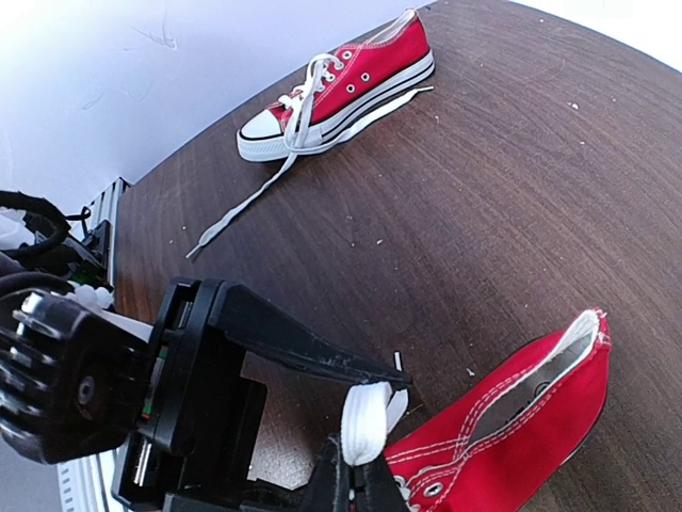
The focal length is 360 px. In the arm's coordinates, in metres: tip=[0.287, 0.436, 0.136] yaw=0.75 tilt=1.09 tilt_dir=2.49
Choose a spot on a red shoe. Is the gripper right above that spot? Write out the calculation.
Red shoe: pixel (493, 447)
Where the gripper would land: (398, 460)
Error right in the image ≈ 0.042 m
Error up in the image ≈ 0.001 m
Image right, in the arm's axes = (cos(yaw), sin(yaw)) = (cos(0.75), sin(0.75)) = (0.732, 0.682)
Image up, in the arm's axes = (-sin(yaw), cos(yaw)) = (-0.682, 0.732)
Move = error right × image right + error up × image up = 0.042 × (0.732, 0.682) + 0.001 × (-0.682, 0.732) = (0.030, 0.029) m
Target = tip + move = (0.287, 0.436) + (0.030, 0.029) = (0.317, 0.465) m
Length of the move = √(0.030² + 0.029²) = 0.042 m
Lined up (within 0.02 m)? 0.042 ≥ 0.02, so no
